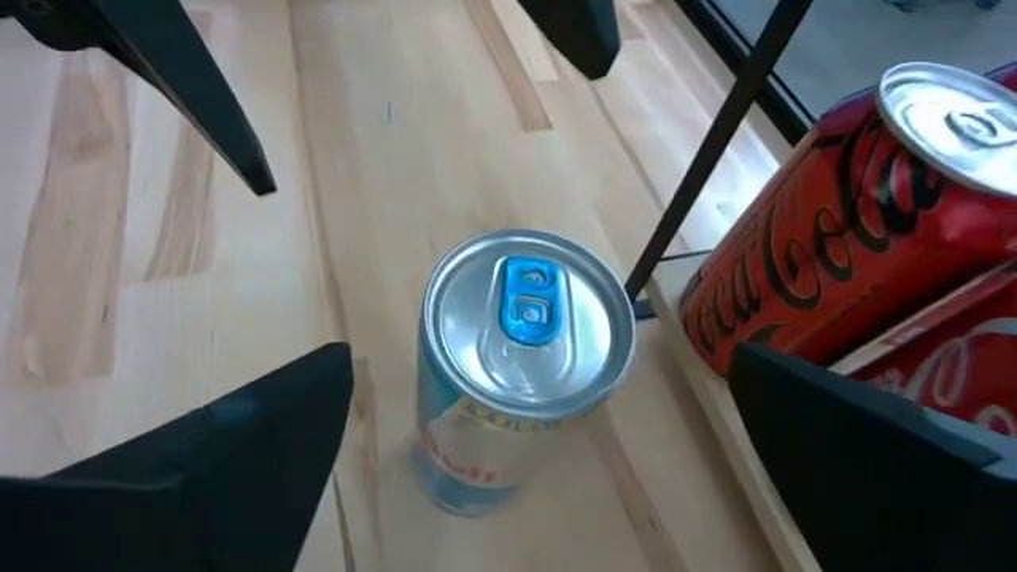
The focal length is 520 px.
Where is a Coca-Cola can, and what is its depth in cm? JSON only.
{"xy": [877, 221], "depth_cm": 14.0}
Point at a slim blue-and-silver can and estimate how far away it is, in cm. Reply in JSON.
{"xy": [528, 323], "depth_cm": 12.3}
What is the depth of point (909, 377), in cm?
14.6
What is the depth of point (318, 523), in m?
0.21
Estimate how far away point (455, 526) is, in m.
0.22
